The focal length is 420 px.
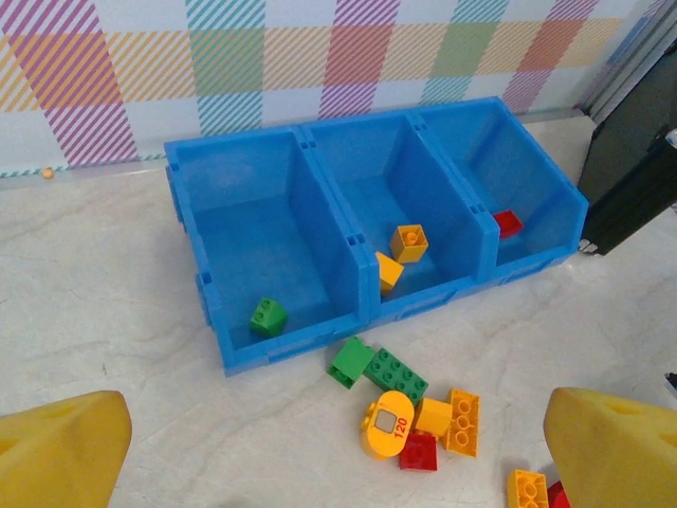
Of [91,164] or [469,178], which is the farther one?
[469,178]

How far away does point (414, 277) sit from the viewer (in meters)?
0.53

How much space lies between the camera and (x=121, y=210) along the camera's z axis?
514 mm

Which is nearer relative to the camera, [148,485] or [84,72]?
[148,485]

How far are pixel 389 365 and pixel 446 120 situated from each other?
338 millimetres

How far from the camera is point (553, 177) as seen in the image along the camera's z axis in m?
0.53

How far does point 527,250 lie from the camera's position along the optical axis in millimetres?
588

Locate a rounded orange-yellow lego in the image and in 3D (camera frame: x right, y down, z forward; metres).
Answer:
(387, 427), at (0.053, 0.166, 0.400)

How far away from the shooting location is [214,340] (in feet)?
1.47

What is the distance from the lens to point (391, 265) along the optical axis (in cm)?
49.5

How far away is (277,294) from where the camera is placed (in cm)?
48.6

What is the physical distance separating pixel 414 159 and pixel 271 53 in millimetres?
225

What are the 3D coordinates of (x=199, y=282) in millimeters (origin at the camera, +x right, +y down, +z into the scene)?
(-120, 24, 373)

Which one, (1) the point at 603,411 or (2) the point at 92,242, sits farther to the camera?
(2) the point at 92,242

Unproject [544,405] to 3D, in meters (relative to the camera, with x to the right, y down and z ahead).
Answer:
(0.243, 0.172, 0.472)

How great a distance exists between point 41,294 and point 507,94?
2.532 feet

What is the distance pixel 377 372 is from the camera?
1.446 ft

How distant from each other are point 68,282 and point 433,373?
0.42 metres
